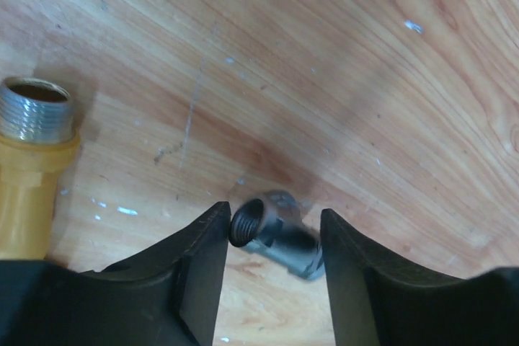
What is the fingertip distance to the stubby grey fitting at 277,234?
15 millimetres.
